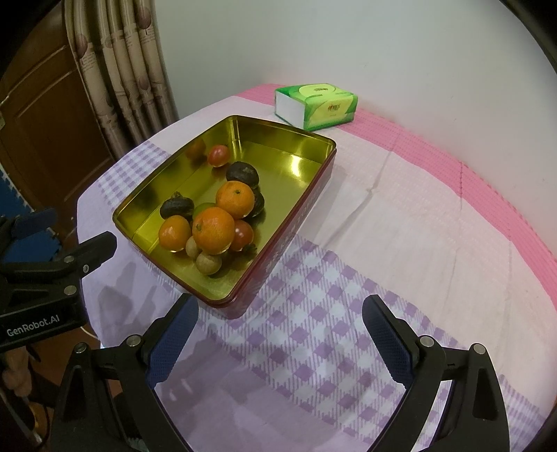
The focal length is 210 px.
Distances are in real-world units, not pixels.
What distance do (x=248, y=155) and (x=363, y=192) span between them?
173mm

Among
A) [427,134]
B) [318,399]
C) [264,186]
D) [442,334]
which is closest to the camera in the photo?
[318,399]

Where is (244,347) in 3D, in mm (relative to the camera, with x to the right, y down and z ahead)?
(-30, 95, 164)

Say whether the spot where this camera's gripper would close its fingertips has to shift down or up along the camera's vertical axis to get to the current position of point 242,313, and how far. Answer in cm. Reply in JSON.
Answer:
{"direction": "down", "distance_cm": 3.2}

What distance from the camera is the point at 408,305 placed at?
0.181 m

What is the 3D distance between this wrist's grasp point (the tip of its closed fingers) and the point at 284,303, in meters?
0.063

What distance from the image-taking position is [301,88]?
0.325 meters

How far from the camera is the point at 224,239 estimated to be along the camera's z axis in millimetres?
172

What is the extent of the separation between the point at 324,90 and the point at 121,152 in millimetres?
1017

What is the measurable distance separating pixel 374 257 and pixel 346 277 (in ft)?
0.137

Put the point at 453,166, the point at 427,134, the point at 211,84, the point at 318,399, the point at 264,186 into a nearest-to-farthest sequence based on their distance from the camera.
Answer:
the point at 318,399 → the point at 264,186 → the point at 453,166 → the point at 427,134 → the point at 211,84

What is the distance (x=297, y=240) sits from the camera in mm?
225

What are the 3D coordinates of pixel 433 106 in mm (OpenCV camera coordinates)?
(325, -272, 303)

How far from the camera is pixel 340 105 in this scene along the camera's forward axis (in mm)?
330

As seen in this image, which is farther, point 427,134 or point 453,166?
point 427,134

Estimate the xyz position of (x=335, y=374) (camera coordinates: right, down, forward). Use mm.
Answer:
(47, 117, 149)

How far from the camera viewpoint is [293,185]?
26.6 centimetres

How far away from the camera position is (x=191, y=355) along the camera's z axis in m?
0.157

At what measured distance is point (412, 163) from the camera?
1.016 ft

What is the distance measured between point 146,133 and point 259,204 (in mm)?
1047

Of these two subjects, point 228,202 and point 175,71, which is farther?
point 175,71

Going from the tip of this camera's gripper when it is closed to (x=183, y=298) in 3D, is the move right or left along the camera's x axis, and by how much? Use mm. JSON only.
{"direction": "left", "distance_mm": 49}

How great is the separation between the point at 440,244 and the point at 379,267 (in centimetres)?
10.8

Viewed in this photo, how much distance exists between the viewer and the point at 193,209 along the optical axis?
0.226m

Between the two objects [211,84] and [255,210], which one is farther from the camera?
[211,84]

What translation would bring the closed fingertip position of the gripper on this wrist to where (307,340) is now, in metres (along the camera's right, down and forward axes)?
(0.023, 0.054, 0.039)

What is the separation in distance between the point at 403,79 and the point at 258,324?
0.515m
